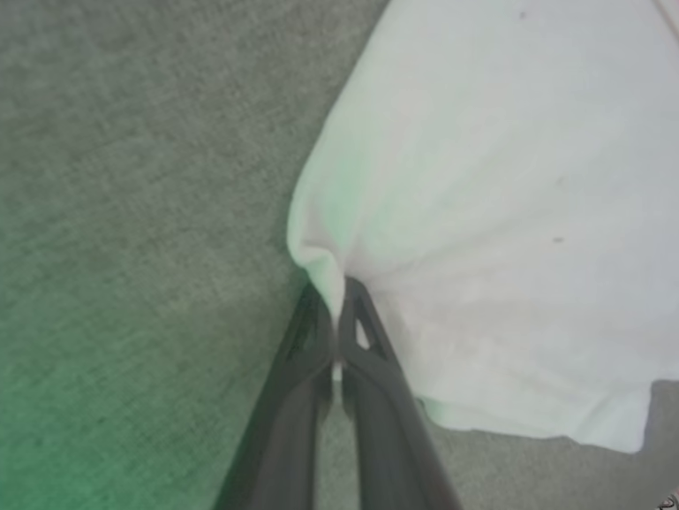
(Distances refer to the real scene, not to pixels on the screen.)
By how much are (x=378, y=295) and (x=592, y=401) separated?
0.084m

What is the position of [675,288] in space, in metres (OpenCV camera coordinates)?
(0.102, 0.010, 0.131)

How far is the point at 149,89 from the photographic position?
0.230 feet

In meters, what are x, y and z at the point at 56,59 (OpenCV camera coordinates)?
(-0.044, -0.030, 0.065)

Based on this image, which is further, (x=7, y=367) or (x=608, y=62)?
(x=608, y=62)

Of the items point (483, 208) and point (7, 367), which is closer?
point (7, 367)

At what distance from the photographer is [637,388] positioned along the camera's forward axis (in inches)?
5.48

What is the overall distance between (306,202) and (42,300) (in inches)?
1.94

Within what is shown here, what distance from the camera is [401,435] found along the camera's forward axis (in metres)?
0.064

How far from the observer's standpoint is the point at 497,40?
88 mm

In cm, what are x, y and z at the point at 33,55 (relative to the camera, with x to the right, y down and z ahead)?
(-4.7, -3.1, 6.3)

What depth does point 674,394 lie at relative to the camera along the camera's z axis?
163 mm

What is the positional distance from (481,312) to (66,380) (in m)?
0.091

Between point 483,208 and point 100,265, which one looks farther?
point 483,208

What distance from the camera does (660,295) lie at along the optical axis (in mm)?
130

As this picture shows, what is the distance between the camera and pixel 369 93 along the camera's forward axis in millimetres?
82

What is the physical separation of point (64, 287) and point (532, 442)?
0.135 m

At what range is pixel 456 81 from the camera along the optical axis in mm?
88

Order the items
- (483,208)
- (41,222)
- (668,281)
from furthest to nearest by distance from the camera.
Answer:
(668,281) > (483,208) > (41,222)

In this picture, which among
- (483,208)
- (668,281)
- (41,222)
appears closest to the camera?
(41,222)

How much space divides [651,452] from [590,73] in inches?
5.96

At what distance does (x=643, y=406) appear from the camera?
14.2 cm

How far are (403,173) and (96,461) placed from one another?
8.5 cm
